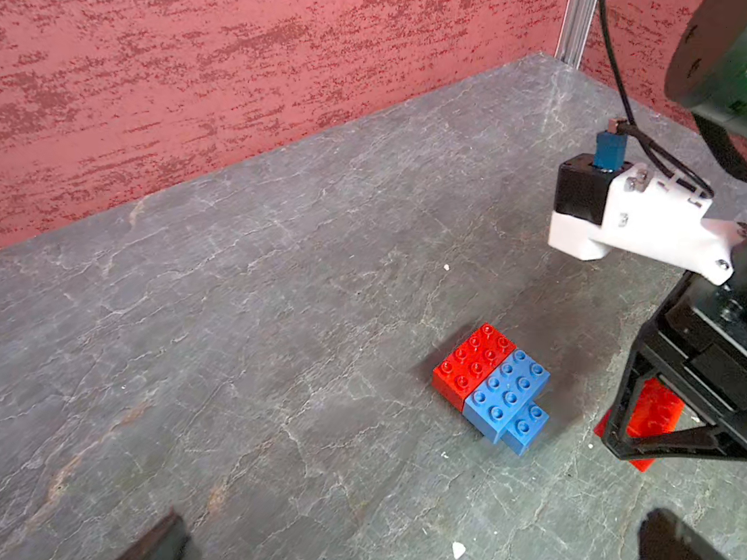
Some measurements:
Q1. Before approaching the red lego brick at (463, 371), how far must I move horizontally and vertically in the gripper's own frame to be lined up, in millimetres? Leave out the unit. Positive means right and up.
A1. +36, -127

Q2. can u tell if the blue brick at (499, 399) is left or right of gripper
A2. right

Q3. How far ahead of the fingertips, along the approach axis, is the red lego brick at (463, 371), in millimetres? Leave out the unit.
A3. 214

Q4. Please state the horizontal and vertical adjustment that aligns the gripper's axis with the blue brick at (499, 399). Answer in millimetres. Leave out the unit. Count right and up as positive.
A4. +60, -135

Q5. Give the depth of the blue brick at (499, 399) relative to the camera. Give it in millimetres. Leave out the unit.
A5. 329

